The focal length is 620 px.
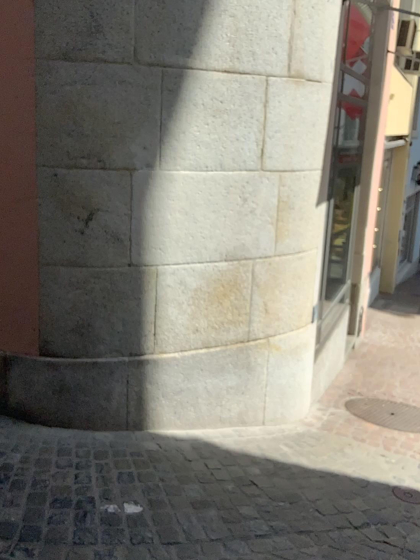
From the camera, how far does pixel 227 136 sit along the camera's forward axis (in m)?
3.29

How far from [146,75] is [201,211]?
29.7 inches

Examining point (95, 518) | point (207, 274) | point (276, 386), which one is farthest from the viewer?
point (276, 386)

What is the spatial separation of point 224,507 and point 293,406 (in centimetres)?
130

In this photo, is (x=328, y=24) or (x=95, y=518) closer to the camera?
(x=95, y=518)

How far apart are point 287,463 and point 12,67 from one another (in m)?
2.49

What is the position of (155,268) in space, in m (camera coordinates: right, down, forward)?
(-0.29, -0.06, 3.30)

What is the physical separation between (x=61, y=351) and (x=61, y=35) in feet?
5.26

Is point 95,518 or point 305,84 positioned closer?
point 95,518

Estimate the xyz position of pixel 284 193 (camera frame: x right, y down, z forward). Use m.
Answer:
(0.44, -0.50, 3.61)

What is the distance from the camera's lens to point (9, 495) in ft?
9.20

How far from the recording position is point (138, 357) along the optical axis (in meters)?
3.39

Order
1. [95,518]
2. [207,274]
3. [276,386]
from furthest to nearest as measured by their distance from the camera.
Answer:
1. [276,386]
2. [207,274]
3. [95,518]

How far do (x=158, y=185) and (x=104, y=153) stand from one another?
1.06ft

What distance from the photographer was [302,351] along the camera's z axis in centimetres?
405

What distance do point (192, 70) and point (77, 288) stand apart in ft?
4.16

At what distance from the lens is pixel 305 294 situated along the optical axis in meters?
3.96

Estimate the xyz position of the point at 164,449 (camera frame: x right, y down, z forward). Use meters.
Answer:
(-0.24, 0.90, 3.31)

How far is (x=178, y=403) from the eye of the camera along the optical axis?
11.7 ft

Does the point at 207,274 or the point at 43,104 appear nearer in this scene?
the point at 43,104

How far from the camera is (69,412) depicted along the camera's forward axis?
337 cm

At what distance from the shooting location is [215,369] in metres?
3.63

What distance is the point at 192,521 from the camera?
109 inches
